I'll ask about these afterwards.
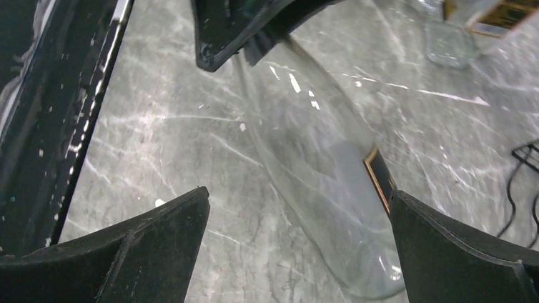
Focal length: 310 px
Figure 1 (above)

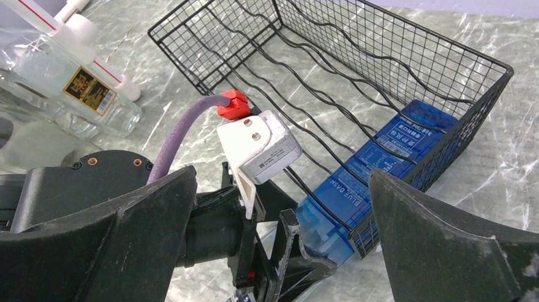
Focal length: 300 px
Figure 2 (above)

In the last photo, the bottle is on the left.
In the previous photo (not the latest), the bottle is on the right.
